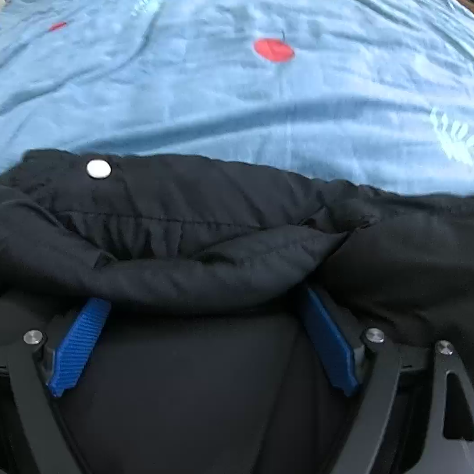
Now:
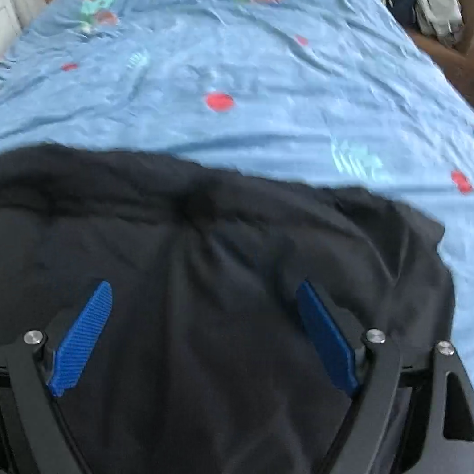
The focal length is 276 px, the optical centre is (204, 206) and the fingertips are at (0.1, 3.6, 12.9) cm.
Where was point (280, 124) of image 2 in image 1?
[367, 85]
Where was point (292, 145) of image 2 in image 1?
[392, 116]
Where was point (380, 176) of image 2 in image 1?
out of view
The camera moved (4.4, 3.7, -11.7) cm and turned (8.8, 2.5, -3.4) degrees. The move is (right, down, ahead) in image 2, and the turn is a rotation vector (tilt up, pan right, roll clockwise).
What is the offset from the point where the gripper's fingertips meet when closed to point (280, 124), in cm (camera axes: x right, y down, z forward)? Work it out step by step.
In image 1: (367, 85)
Lens distortion: too large to triangulate
Estimated depth: about 33.6 cm
Right of the camera: about 9.8 cm
Down from the camera: about -10.6 cm
From the fingertips = (right, down, depth) - fingertips = (9.8, -10.6, 33.6) - (0.1, 3.6, 12.9) = (9.7, -14.2, 20.7) cm
Would the fingertips close on that exact spot? no
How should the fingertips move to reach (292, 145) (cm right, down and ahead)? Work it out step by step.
In image 1: (392, 116)
Lens distortion: too large to triangulate
Estimated depth: about 31.4 cm
Right of the camera: about 10.6 cm
Down from the camera: about -7.4 cm
From the fingertips = (right, down, depth) - fingertips = (10.6, -7.4, 31.4) - (0.1, 3.6, 12.9) = (10.5, -11.0, 18.5) cm
Would the fingertips close on that exact spot? no
